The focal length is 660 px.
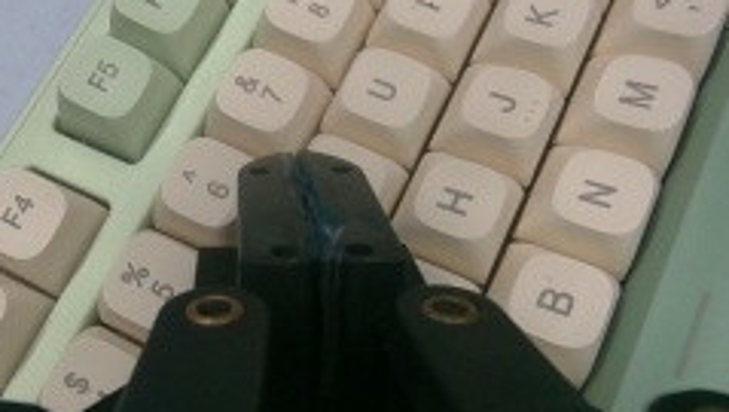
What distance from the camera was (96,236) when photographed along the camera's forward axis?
111mm

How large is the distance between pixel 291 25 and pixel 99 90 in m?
0.036

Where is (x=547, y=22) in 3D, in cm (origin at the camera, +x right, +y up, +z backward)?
(3.0, 3.1, -12.2)

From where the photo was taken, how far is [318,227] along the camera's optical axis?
8.8 cm

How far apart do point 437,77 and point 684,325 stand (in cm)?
5.4

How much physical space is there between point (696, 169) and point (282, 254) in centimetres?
6.9

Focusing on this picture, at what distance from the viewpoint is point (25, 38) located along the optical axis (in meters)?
0.169

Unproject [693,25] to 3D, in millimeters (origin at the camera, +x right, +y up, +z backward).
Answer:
(53, 29, -120)

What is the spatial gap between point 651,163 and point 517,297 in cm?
3.1

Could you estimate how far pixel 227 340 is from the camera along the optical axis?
7.0 centimetres

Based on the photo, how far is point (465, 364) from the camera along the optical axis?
70 mm

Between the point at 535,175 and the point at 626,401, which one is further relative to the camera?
the point at 535,175

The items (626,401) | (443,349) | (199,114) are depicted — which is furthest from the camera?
(199,114)

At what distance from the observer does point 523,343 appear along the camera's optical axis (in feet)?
0.244

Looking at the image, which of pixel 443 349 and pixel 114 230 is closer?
pixel 443 349

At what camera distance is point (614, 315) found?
0.357 feet

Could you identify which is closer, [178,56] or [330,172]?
[330,172]

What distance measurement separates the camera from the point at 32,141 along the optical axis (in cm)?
11.8

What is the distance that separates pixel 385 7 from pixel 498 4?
0.020m

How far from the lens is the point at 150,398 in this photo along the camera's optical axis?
6.0cm

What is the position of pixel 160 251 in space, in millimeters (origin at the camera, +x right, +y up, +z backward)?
(-33, -7, -103)

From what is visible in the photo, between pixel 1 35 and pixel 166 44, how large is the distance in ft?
0.270

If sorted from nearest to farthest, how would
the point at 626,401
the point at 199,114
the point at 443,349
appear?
the point at 443,349 → the point at 626,401 → the point at 199,114
